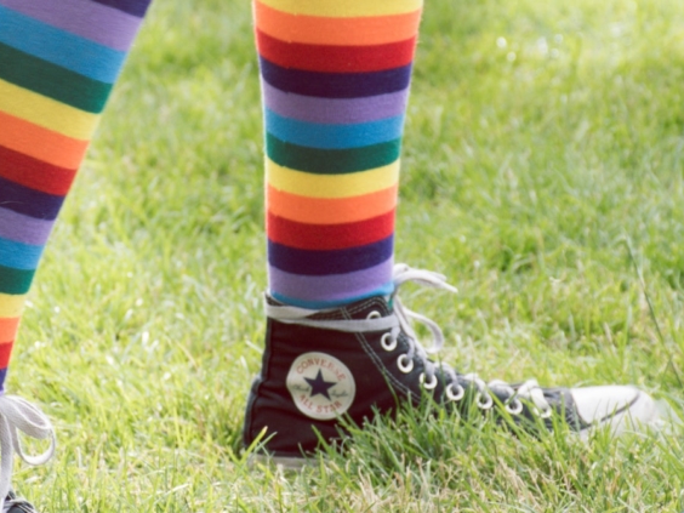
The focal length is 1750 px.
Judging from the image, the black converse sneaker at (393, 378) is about 0.255 meters long.
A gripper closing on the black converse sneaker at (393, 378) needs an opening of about 0.096 meters.
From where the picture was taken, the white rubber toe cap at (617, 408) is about 1.146 meters away.
